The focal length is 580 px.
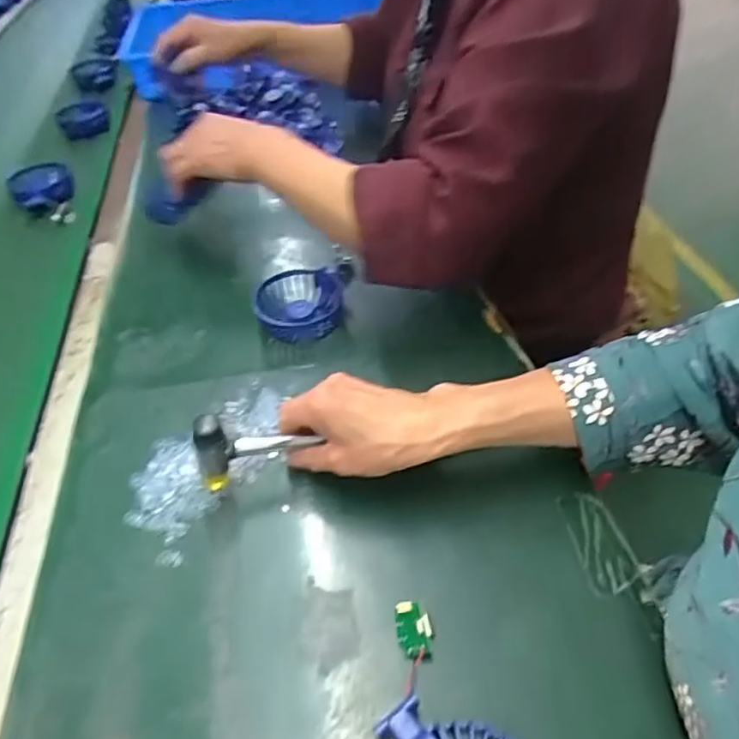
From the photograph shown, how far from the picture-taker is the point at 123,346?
22.49 inches

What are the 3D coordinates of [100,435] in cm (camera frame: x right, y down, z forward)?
(-23.4, 5.7, 49.4)

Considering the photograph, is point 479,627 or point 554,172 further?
point 554,172

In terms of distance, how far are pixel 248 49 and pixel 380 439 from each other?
72.2 centimetres

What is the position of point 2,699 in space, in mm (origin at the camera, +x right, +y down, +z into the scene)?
(-228, 205, 343)

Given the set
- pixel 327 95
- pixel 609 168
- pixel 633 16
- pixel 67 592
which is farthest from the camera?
pixel 327 95

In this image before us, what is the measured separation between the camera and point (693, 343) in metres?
0.38

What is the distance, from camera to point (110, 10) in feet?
4.85

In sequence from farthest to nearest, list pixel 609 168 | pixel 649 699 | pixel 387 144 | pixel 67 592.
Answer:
pixel 387 144, pixel 609 168, pixel 67 592, pixel 649 699

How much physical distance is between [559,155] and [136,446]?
1.422ft

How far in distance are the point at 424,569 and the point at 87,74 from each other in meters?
1.15

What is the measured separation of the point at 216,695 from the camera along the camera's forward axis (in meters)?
0.34

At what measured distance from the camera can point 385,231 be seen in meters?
0.48

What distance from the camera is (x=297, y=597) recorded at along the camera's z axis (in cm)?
38.4

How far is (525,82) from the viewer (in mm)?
460

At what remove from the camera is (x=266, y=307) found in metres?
0.58

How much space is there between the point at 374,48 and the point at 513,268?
542 millimetres

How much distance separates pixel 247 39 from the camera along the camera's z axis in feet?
2.73

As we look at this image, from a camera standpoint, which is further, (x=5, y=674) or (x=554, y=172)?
(x=554, y=172)

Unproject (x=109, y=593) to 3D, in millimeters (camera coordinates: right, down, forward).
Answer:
(-178, 154, 385)

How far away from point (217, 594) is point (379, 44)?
2.781ft

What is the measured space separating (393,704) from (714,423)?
0.27 metres

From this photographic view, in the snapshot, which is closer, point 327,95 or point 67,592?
point 67,592
